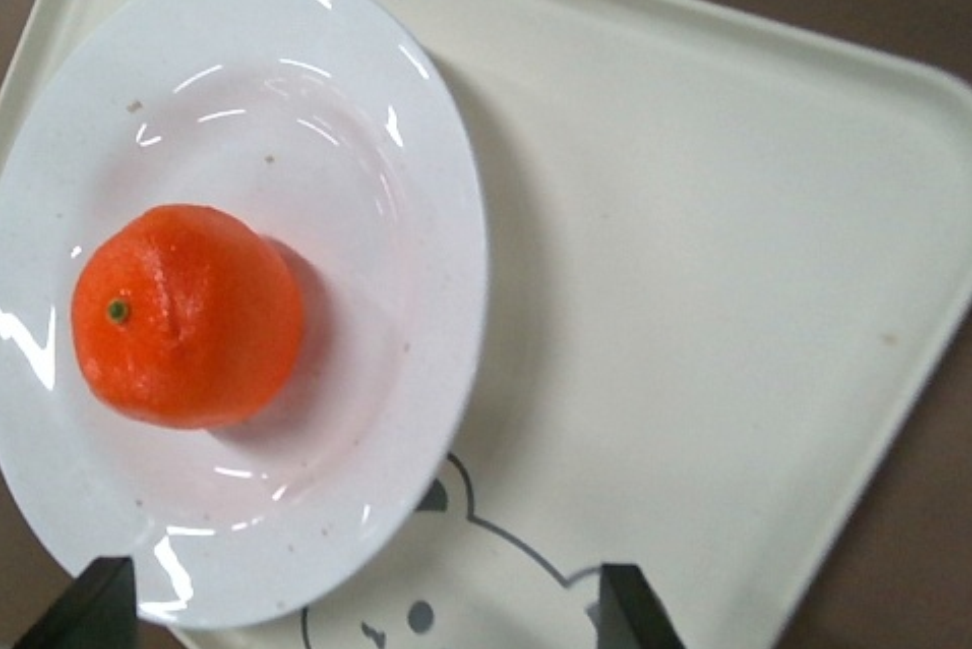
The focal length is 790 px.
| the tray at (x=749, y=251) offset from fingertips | Right 3.9 in, up 2.6 in, forward 2.3 in. |
